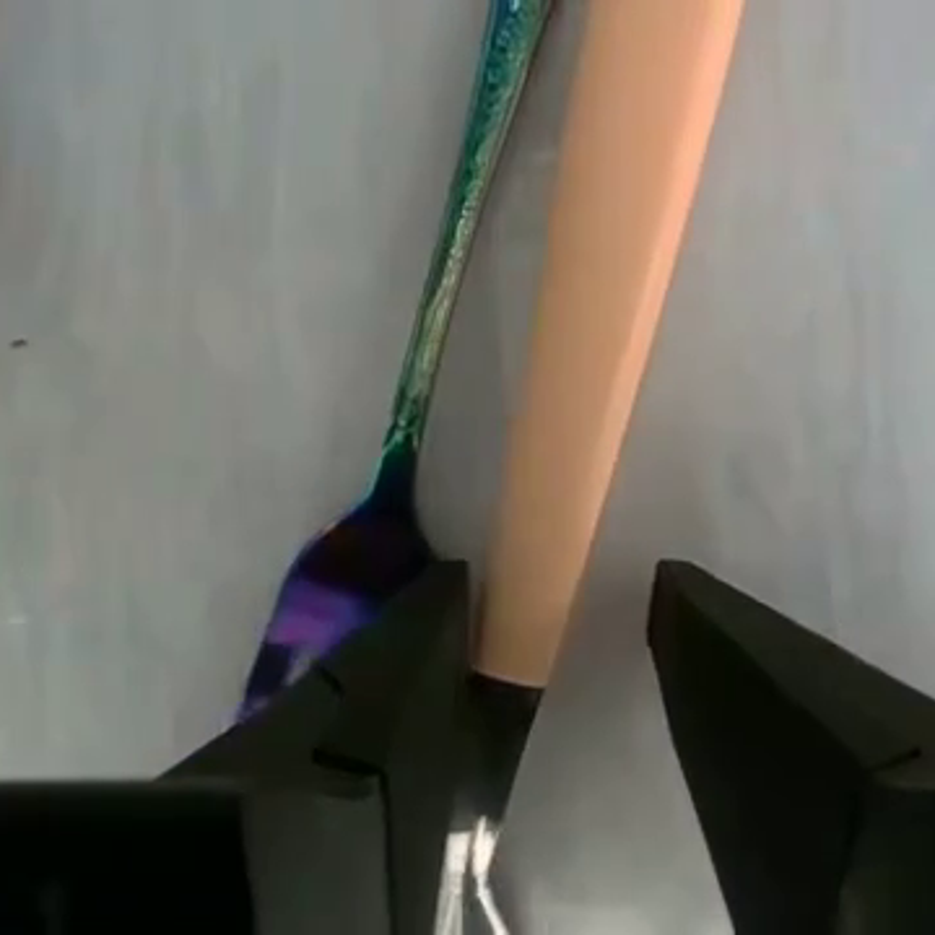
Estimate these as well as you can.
The alignment correction needed for the teal fork @ <450, 286> in the end effector's frame is 1.6 centimeters to the left and 4.0 centimeters up.
Looking through the wrist camera, the vertical separation between the gripper's forward line and the orange-handled fork @ <598, 286> is 4.2 centimeters up.
The distance from the camera to the teal fork @ <450, 286> is 9.8 centimeters.
